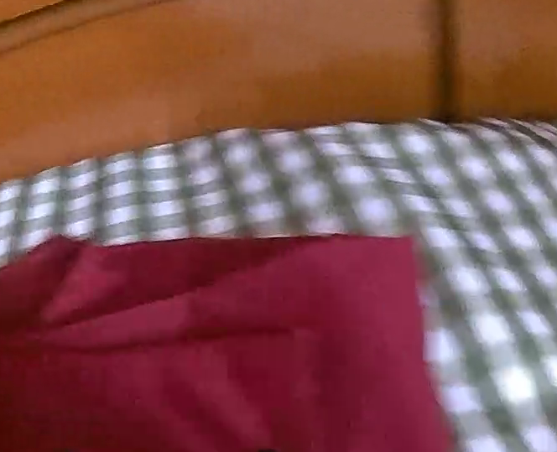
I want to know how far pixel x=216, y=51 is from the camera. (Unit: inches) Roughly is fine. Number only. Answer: 15
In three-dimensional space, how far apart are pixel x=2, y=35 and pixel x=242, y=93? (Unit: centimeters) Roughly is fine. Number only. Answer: 19
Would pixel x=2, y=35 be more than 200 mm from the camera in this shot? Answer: yes
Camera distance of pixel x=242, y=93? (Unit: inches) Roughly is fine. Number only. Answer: 15
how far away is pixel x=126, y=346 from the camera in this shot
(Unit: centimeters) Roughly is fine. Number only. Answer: 19
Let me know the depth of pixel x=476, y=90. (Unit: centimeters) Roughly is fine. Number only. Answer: 42
